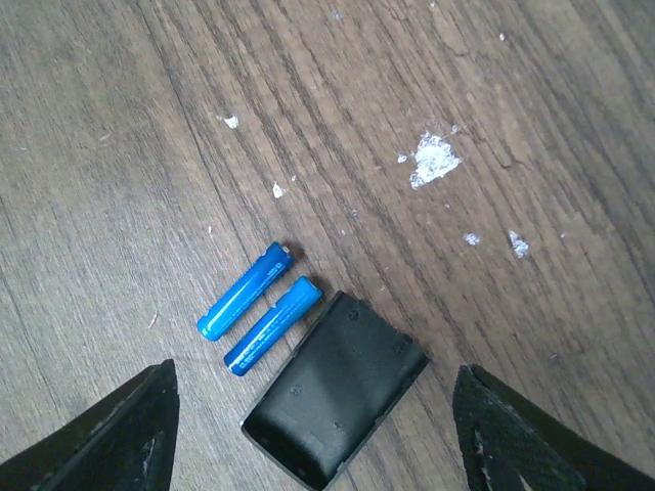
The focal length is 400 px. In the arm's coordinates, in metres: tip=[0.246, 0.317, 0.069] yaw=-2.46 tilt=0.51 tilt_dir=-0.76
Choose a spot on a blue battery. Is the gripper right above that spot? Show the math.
Blue battery: pixel (276, 260)
Going straight down, the gripper lands at: (342, 347)
Offset right in the picture ≈ -0.023 m
Offset up in the picture ≈ 0.032 m
Picture right, in the arm's axes = (cos(yaw), sin(yaw)) = (cos(-2.46), sin(-2.46)) = (-0.777, -0.630)
Picture up, in the arm's axes = (-sin(yaw), cos(yaw)) = (0.630, -0.777)
Move = offset right × picture right + offset up × picture up = -0.023 × (-0.777, -0.630) + 0.032 × (0.630, -0.777) = (0.038, -0.010) m
Goal = tip + move = (0.246, 0.317) + (0.038, -0.010) = (0.284, 0.307) m
Distance to move = √(0.038² + (-0.010)²) = 0.039 m
Lined up (within 0.02 m)? 0.039 ≥ 0.02, so no
